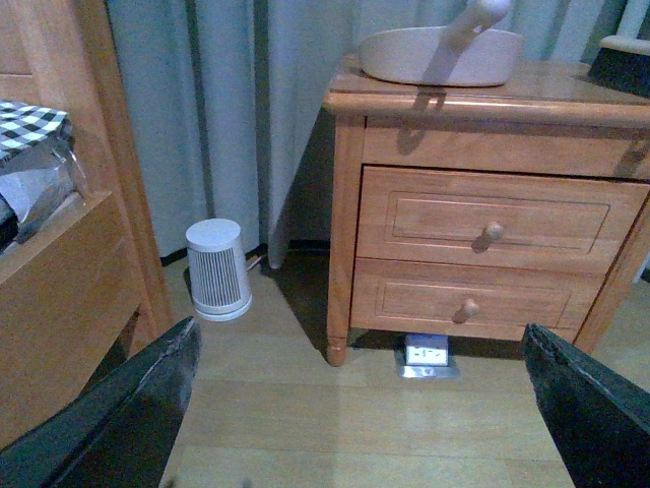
How far is the dustpan at column 439, row 53 from me, looking through this camera in mm? Answer in JSON.
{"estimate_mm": 494}
Of the two, the floor socket at column 426, row 356 and pixel column 290, row 276, which one is farther back? Answer in JSON.
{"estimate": "pixel column 290, row 276"}
How much more depth does pixel column 222, row 264 have than pixel column 42, row 93 in mm? Answer in JSON.
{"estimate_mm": 358}
How far is it from the drawers at column 486, row 239 over to the floor socket at column 426, row 356 in mm? Answer in JSON.
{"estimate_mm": 263}
Which of pixel column 279, row 297 and pixel column 478, row 184 is at the front, depth-wise? Answer in JSON.
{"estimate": "pixel column 478, row 184"}
Checking: how far is the drawers at column 486, row 239 from my camera right now in mm? Answer in JSON.
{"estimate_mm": 581}
Pixel column 247, row 102 and pixel column 549, row 207: which of them is farther from the lens? Answer in JSON.
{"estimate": "pixel column 247, row 102"}
Determine the distance from the dustpan at column 439, row 53 to pixel column 247, row 102. In mm, please. Answer in JSON.
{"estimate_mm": 433}
